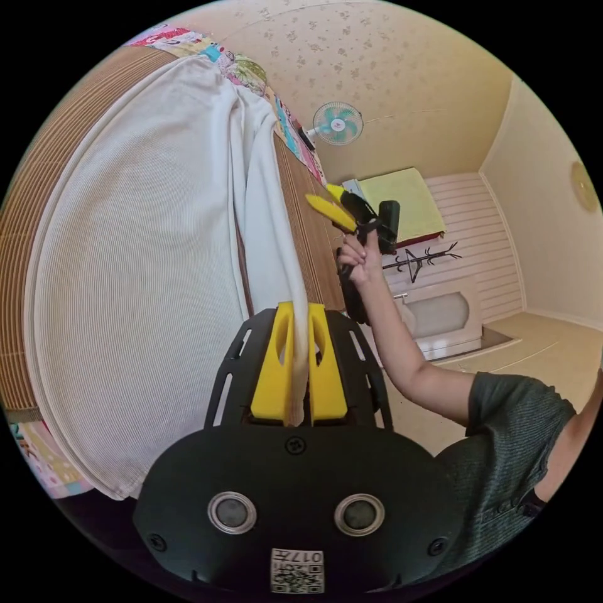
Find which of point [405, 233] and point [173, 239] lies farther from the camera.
It would be point [405, 233].
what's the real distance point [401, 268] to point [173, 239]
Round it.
Just about 9 feet.
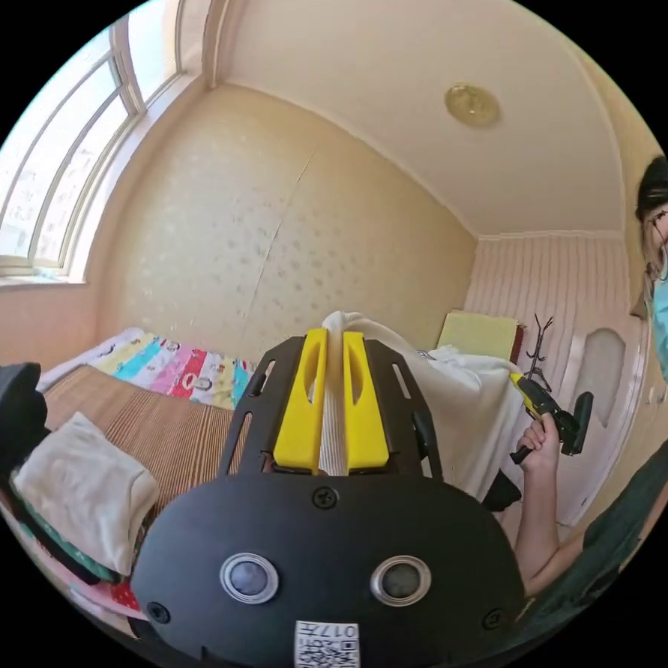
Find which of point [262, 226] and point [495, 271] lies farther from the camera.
It would be point [495, 271].
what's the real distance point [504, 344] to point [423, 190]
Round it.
Just about 7 feet.
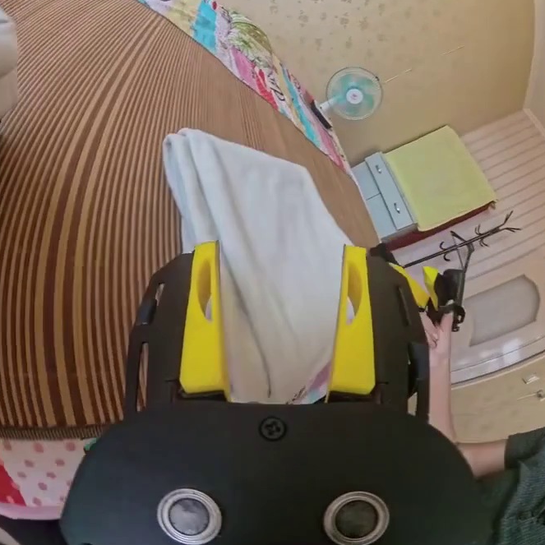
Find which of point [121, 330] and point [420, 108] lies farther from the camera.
It would be point [420, 108].
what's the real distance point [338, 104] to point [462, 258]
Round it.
Just about 7 feet.
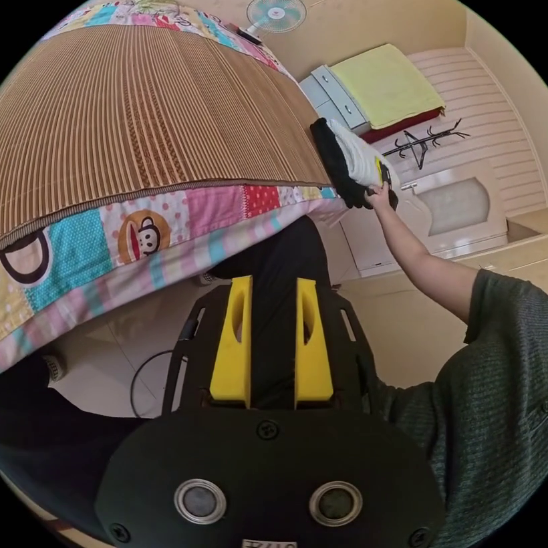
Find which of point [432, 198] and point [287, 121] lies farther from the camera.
It would be point [432, 198].
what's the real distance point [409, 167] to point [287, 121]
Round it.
Just about 7 feet.
